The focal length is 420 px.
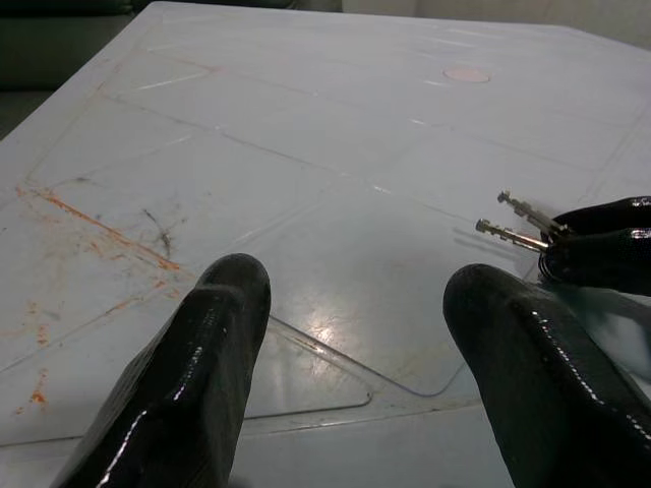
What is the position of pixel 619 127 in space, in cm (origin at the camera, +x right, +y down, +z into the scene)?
(23.2, -9.3, 32.9)

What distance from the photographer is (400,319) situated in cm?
15.4

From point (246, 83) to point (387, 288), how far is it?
0.273 meters

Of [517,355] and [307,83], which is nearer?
[517,355]

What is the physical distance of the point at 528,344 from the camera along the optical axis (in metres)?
0.069

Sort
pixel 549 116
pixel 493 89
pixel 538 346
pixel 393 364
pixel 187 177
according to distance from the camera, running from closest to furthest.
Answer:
1. pixel 538 346
2. pixel 393 364
3. pixel 187 177
4. pixel 549 116
5. pixel 493 89

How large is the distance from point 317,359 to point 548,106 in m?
0.340

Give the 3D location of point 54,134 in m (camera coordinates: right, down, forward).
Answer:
(-0.175, -0.070, 0.264)

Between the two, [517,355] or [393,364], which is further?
[393,364]

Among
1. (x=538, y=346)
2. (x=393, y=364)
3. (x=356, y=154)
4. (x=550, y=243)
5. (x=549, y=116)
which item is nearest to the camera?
(x=538, y=346)

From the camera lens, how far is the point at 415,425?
121 millimetres

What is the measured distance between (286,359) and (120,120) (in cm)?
23.6

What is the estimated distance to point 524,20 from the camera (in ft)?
3.365

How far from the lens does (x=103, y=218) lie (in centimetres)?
19.4

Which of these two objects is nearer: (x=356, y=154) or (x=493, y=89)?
(x=356, y=154)

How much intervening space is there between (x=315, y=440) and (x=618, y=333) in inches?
4.89

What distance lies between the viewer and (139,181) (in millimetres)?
223

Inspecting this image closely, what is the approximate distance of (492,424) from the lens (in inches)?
3.36

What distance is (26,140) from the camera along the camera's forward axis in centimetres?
25.4

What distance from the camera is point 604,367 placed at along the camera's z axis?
0.061 m

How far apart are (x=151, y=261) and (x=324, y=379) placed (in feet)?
0.297

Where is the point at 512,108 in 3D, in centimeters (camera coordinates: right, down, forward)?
(15.7, -11.6, 35.3)

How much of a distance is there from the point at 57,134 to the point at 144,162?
74 mm
